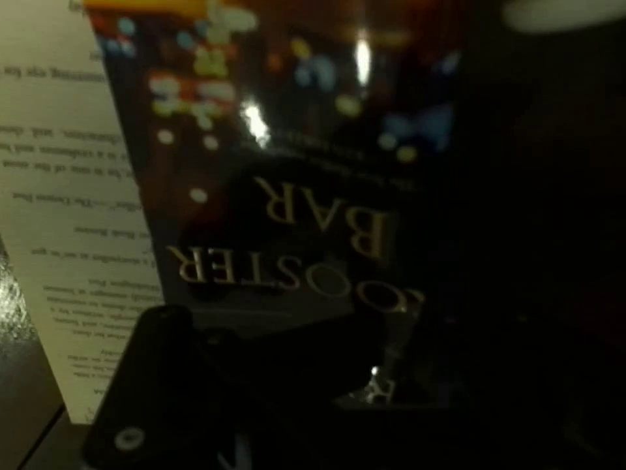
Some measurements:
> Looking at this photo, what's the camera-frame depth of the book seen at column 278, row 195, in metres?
About 0.143 m from the camera.
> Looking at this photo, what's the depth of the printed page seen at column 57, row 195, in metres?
About 0.162 m from the camera.
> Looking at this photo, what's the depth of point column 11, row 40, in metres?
About 0.130 m from the camera.
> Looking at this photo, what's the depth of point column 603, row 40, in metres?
About 0.126 m from the camera.
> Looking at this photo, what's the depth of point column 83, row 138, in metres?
About 0.148 m from the camera.
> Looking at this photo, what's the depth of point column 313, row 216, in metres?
About 0.146 m from the camera.
